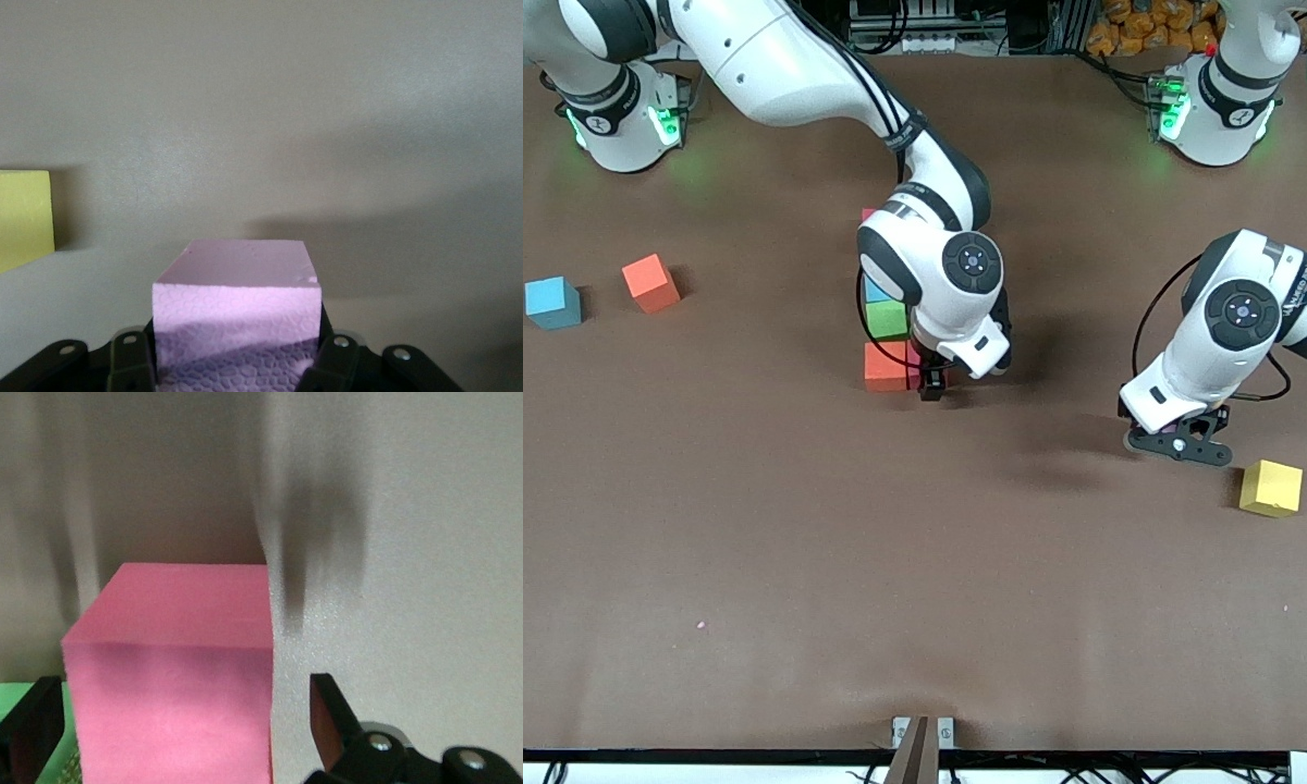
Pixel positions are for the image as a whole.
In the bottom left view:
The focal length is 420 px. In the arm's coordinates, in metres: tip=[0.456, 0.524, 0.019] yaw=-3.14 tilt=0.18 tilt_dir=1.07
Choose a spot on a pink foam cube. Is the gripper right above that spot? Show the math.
Pink foam cube: at (174, 667)
Going straight down, the gripper lands at: (187, 679)
Error right in the picture ≈ 0.003 m
Error up in the picture ≈ 0.033 m
Picture right, in the arm's axes = (cos(yaw), sin(yaw)) = (cos(-3.14), sin(-3.14)) = (-1.000, -0.002)
Picture up, in the arm's axes = (-sin(yaw), cos(yaw)) = (0.002, -1.000)
Move = error right * picture right + error up * picture up = 0.003 * (-1.000, -0.002) + 0.033 * (0.002, -1.000) = (-0.003, -0.033) m
Target = tip + move = (0.456, 0.524) + (-0.003, -0.033) = (0.453, 0.491) m
Length of the move = sqrt((-0.003)^2 + (-0.033)^2) = 0.033 m
Lined up (within 0.02 m)? 0.033 >= 0.02, so no
